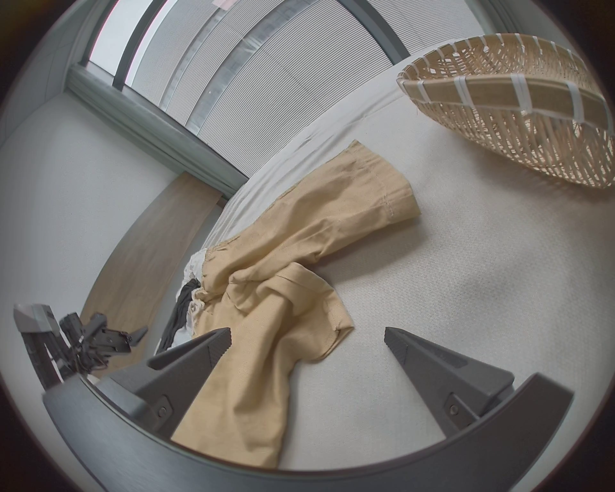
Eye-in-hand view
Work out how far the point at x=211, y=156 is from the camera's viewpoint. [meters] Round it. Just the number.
1.04
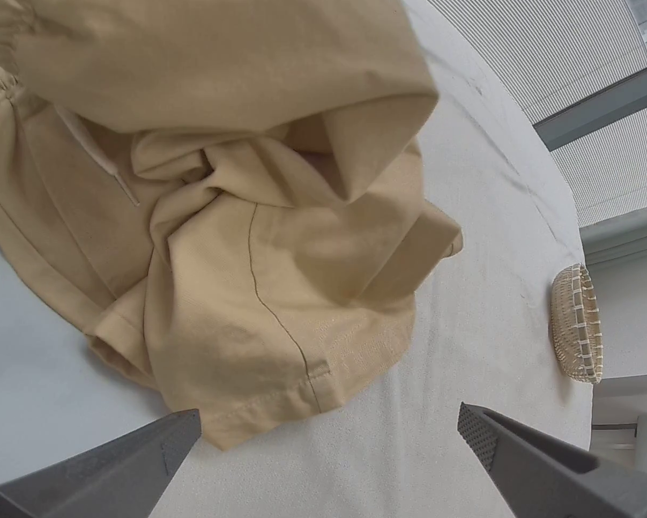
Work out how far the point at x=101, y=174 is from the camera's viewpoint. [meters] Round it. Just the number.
0.10
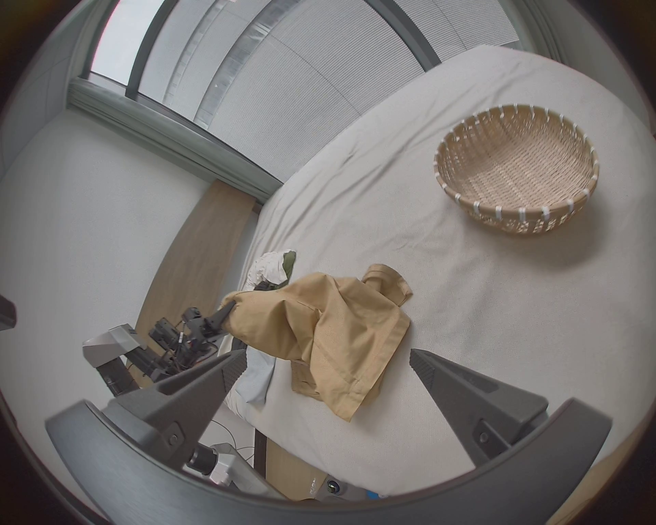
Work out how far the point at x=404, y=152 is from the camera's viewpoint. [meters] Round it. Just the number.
0.43
